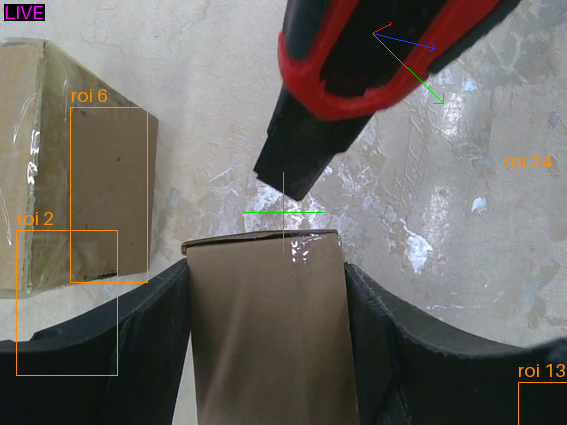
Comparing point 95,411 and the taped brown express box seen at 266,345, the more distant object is the taped brown express box seen at 266,345.
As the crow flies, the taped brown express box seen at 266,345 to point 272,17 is 9 inches.
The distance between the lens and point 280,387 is 5 inches.
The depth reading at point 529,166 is 8 inches.
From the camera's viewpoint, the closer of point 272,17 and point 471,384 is point 471,384.
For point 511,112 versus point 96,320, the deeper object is point 511,112.
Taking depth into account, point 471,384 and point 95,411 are 3 inches apart.
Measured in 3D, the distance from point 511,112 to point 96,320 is 10 inches.
